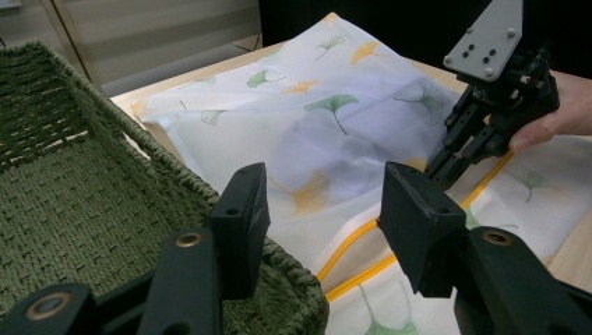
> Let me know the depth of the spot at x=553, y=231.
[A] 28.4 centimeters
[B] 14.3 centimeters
A
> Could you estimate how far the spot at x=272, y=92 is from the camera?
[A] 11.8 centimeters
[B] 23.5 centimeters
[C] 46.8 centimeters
C
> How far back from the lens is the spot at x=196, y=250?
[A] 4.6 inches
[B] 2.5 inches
B
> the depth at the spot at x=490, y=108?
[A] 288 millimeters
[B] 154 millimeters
A
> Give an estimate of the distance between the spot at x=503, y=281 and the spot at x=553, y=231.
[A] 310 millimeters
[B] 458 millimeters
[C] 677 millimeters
A
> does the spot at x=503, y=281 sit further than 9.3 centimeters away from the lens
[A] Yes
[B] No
B
